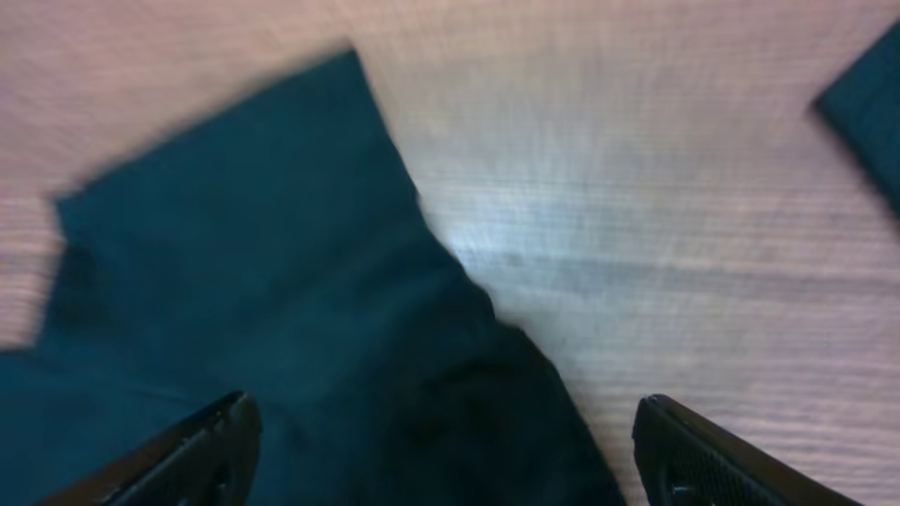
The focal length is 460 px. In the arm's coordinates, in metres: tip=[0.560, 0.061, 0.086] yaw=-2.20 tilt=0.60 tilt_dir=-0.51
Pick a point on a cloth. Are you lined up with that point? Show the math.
Cloth: at (858, 104)
Going straight down, the gripper lands at: (464, 376)
Error right in the image ≈ 0.155 m
Error up in the image ≈ 0.105 m
Image right, in the arm's axes = (cos(yaw), sin(yaw)) = (cos(-2.20), sin(-2.20)) = (-0.589, -0.808)
Image up, in the arm's axes = (-sin(yaw), cos(yaw)) = (0.808, -0.589)
Move = error right × image right + error up × image up = 0.155 × (-0.589, -0.808) + 0.105 × (0.808, -0.589) = (-0.006, -0.187) m
Goal = tip + move = (0.560, 0.061) + (-0.006, -0.187) = (0.554, -0.126) m
Distance to move = √((-0.006)² + (-0.187)²) = 0.187 m
Lined up (within 0.02 m)? 0.187 ≥ 0.02, so no
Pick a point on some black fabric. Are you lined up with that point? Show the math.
Black fabric: at (260, 279)
Going straight down, the gripper lands at: (464, 376)
Error right in the image ≈ -0.088 m
Error up in the image ≈ 0.039 m
Image right, in the arm's axes = (cos(yaw), sin(yaw)) = (cos(-2.20), sin(-2.20)) = (-0.589, -0.808)
Image up, in the arm's axes = (-sin(yaw), cos(yaw)) = (0.808, -0.589)
Move = error right × image right + error up × image up = -0.088 × (-0.589, -0.808) + 0.039 × (0.808, -0.589) = (0.083, 0.048) m
Goal = tip + move = (0.560, 0.061) + (0.083, 0.048) = (0.643, 0.109) m
Distance to move = √(0.083² + 0.048²) = 0.096 m
Lined up (within 0.02 m)? 0.096 ≥ 0.02, so no
